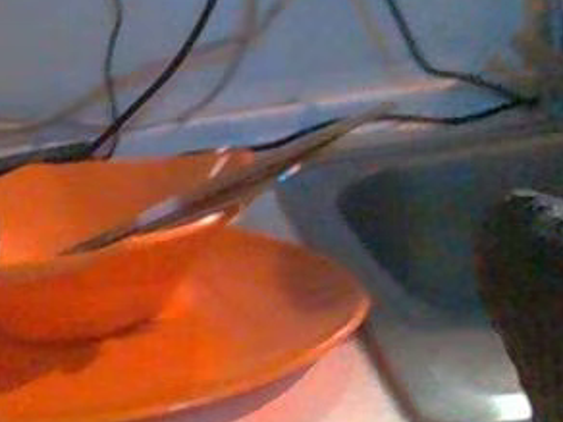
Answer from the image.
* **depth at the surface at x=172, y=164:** 462 mm.
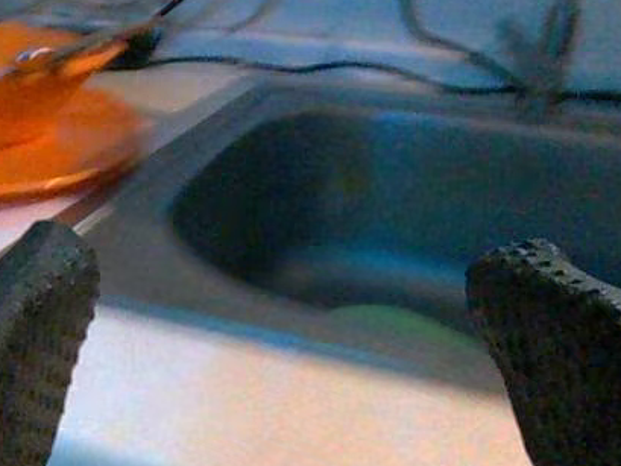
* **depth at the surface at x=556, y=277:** 86 mm.
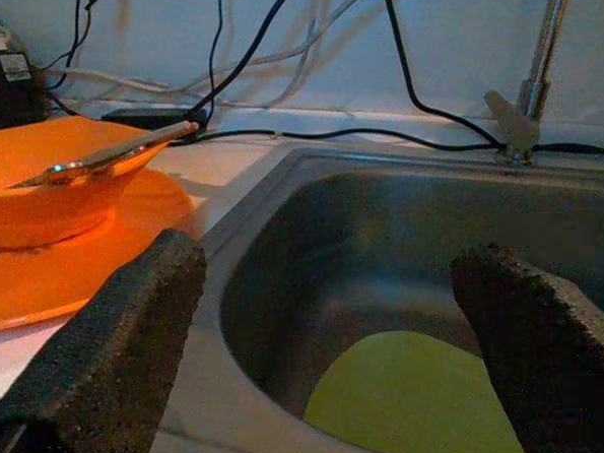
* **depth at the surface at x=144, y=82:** 579 mm.
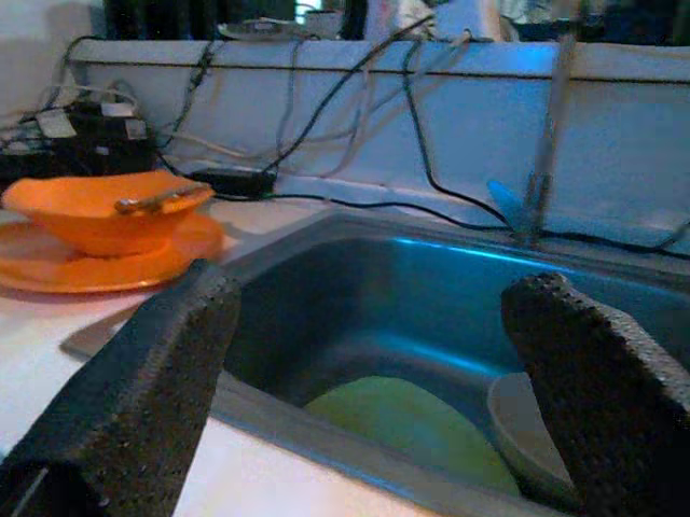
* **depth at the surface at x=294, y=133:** 674 mm.
